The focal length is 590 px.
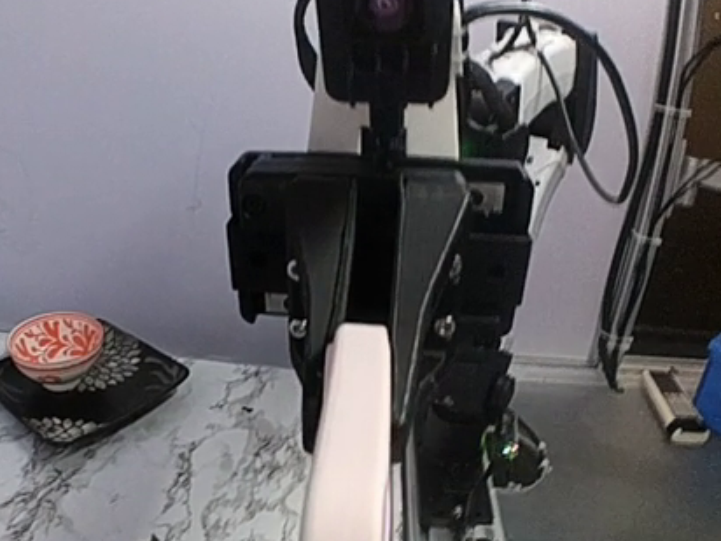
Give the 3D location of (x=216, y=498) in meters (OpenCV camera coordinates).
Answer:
(-0.130, 0.209, 0.504)

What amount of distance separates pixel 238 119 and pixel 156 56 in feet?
0.425

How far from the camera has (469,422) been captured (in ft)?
1.721

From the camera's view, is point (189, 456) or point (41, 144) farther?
point (41, 144)

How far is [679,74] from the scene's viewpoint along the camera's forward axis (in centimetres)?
61.4

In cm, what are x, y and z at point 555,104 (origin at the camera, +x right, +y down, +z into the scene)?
(17.2, -14.3, 48.4)

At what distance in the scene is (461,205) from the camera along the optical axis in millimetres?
168

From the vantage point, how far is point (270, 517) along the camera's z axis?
490 mm

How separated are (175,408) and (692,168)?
0.677 metres

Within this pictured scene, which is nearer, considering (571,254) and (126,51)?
(126,51)

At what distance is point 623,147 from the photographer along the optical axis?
671mm

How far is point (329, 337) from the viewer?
0.459 ft

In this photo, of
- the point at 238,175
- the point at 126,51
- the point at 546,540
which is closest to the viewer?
the point at 238,175

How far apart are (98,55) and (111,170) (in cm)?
15.1

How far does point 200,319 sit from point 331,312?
0.669 meters

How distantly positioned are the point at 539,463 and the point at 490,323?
17.84 inches

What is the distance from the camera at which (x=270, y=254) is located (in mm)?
202

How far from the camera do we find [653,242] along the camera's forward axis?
0.696m

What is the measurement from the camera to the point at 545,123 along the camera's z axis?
1.634 ft

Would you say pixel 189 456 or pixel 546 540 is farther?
pixel 189 456

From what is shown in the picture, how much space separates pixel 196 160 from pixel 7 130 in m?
0.280

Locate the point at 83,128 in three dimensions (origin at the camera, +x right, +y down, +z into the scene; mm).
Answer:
(-354, -183, 686)

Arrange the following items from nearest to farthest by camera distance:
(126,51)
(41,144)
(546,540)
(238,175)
(238,175)
(546,540)
(126,51)
(41,144)
